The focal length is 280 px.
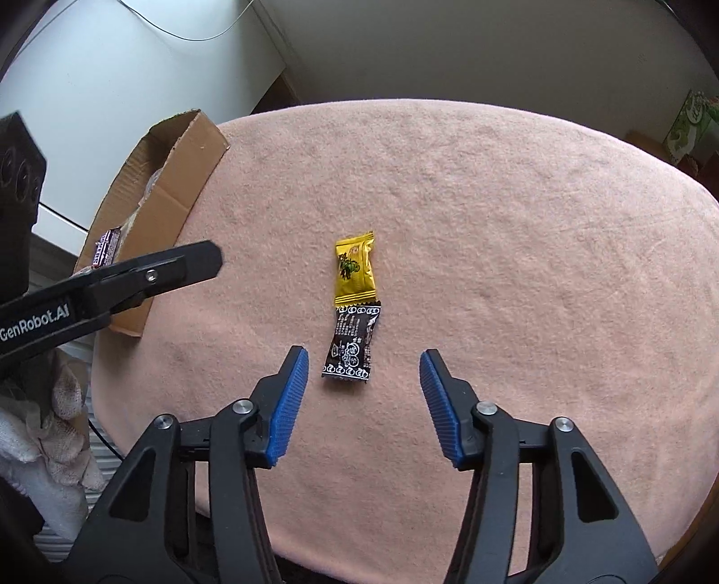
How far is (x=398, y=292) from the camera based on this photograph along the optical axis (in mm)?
198

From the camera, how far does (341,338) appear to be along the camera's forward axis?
18.4cm

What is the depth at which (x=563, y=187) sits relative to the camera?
0.185 meters

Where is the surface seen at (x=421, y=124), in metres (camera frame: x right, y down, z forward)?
(0.061, -0.163, 0.244)

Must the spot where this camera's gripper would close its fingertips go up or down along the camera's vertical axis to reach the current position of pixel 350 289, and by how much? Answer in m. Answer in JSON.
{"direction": "up", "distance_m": 0.033}

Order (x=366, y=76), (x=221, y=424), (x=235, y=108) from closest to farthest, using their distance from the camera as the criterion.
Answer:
(x=221, y=424)
(x=235, y=108)
(x=366, y=76)

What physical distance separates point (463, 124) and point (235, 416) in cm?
29.2

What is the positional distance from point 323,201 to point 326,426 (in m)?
0.187

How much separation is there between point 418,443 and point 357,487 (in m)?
0.055

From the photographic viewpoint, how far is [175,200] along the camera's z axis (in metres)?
0.248

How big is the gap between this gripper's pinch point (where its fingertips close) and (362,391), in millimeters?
64

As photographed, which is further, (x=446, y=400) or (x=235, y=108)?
(x=235, y=108)

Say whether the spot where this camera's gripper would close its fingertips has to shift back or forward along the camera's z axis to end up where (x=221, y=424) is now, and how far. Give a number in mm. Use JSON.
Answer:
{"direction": "back", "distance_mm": 68}

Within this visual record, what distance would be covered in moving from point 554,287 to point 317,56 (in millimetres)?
716

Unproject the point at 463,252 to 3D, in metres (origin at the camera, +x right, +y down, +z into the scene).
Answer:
(0.075, -0.024, 0.194)

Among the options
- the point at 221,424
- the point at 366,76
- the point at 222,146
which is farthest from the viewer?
the point at 366,76

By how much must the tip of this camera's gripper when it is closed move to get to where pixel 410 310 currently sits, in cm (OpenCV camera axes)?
(3.3, -1.8, 6.2)

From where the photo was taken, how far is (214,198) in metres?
0.285

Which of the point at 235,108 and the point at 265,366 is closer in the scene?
the point at 265,366

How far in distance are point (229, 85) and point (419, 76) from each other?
17.53 inches

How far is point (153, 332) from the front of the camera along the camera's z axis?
251mm

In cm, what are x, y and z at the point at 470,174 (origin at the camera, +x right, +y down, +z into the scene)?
(9.4, -9.4, 21.2)

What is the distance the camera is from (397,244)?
0.210 m

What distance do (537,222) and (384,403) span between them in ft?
0.590

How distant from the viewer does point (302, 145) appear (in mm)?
276

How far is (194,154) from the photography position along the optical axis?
252 millimetres

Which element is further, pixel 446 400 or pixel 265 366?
pixel 265 366
